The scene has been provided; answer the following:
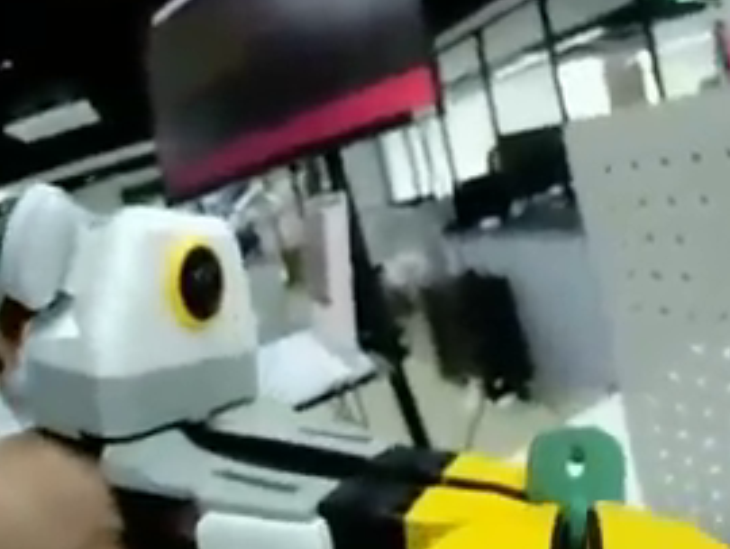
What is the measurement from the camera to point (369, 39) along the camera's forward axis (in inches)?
26.84

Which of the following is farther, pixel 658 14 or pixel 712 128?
pixel 658 14

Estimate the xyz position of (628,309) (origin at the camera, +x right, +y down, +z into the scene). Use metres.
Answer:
(0.190, 0.027, 0.385)

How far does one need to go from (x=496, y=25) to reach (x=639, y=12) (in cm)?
166.6

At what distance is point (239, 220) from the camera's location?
4758mm

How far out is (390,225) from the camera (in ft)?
16.779

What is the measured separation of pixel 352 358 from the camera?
0.859m

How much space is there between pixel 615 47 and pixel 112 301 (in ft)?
14.367

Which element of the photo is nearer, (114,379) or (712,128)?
(114,379)

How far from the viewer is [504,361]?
2.658m

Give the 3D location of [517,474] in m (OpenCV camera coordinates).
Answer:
(0.039, 0.056, 0.149)

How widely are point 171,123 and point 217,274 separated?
873 millimetres

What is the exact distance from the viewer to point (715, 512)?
1.176 feet

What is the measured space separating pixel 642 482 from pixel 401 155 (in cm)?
529.9

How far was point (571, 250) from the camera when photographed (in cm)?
234.5

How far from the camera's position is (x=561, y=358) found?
2558 mm

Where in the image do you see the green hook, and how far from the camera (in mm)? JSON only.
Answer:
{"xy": [571, 469], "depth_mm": 124}

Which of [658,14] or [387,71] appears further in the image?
[658,14]
